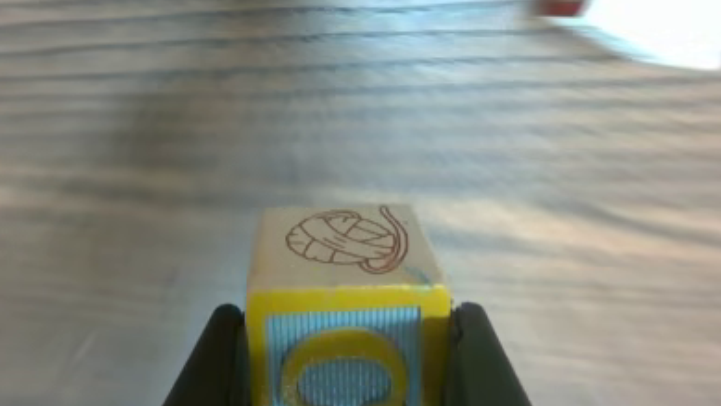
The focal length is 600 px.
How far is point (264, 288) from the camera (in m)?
0.079
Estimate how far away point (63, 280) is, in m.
0.182
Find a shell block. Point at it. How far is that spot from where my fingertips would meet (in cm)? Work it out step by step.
Where the fingertips would meet: pixel (331, 341), depth ≈ 9.5 cm
Shell block: pixel (349, 295), depth ≈ 7.8 cm
Forward = object depth - fingertip depth = 7.8 - 9.5 = -1.7 cm
Right of the fingertips ≈ 0.2 cm
Down from the fingertips ≈ -1.2 cm
Distance = √(forward² + right² + down²) = √((-1.7)² + 0.2² + (-1.2)²) = 2.1 cm
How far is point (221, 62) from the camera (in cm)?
17.5
